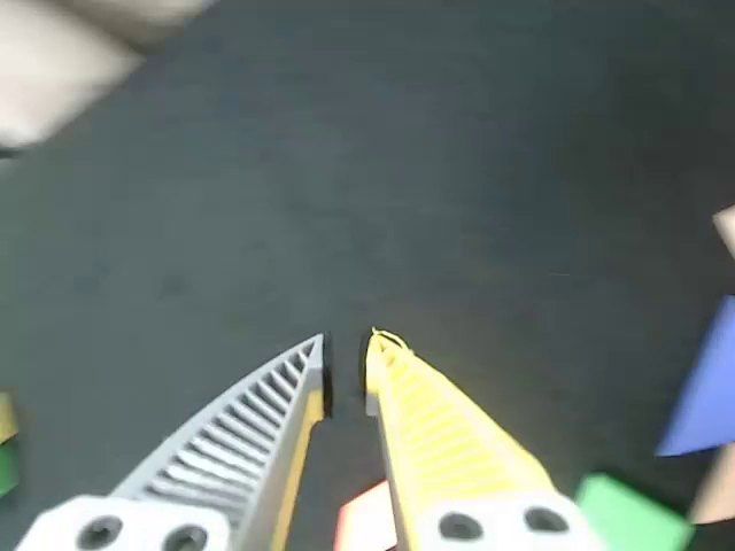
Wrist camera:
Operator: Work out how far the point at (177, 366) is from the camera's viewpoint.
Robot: Approx. 27.3 centimetres
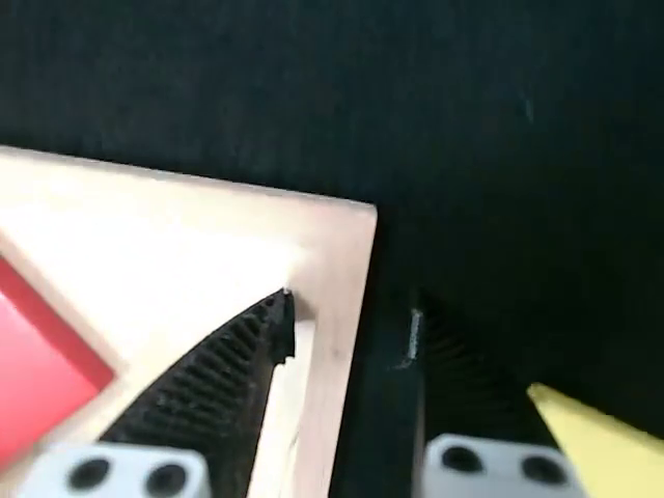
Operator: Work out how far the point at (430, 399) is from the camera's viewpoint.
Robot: Approx. 9.1 centimetres
